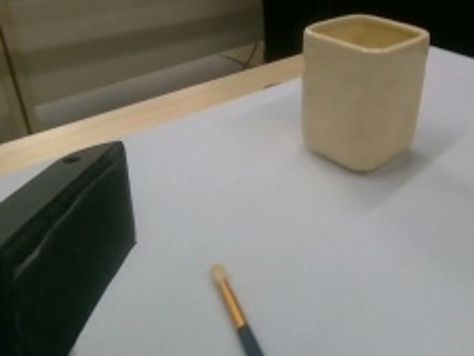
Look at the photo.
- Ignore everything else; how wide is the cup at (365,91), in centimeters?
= 9.7
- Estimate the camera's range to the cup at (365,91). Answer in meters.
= 0.343
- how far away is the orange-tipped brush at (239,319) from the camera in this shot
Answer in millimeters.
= 248
